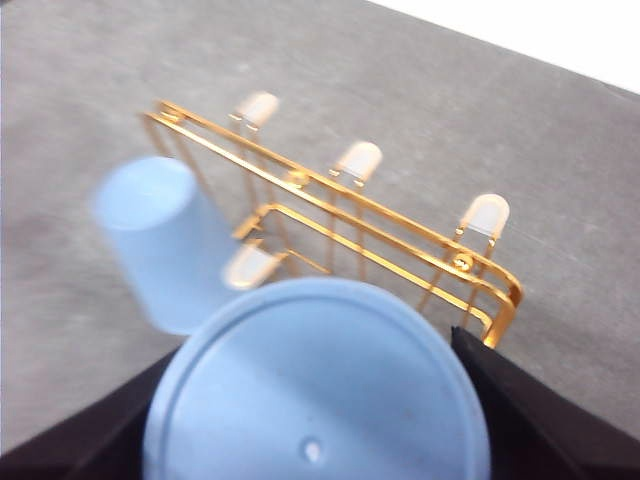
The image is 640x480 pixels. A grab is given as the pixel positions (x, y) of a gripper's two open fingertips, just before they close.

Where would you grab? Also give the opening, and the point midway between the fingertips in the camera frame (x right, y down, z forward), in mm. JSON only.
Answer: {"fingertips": [[274, 233], [332, 177]], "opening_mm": 48, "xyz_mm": [-13, -19, 248]}

